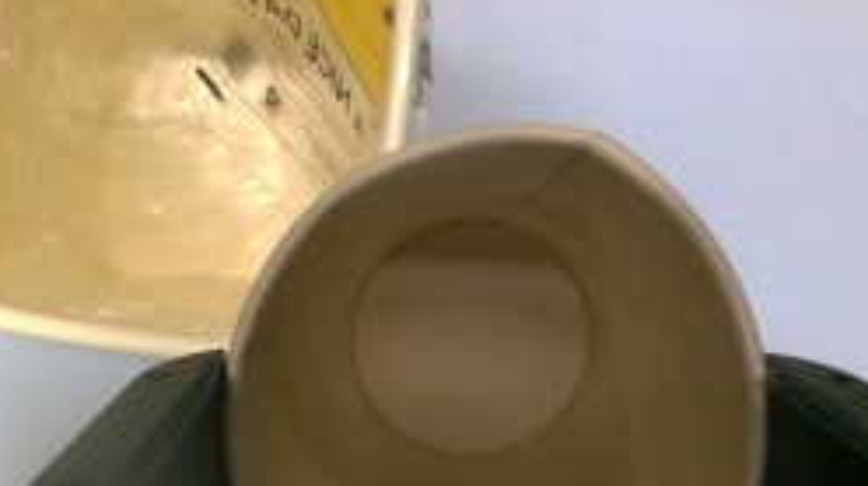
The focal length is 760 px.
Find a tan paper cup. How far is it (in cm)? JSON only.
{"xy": [498, 365], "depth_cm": 16.3}
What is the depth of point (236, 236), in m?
0.397
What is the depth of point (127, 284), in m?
0.327
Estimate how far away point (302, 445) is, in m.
0.116
